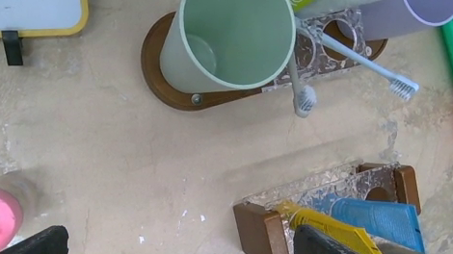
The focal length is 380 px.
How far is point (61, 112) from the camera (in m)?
0.370
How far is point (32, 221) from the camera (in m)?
0.368
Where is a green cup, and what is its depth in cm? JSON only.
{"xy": [230, 38], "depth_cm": 34.3}
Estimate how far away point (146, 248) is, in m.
0.405
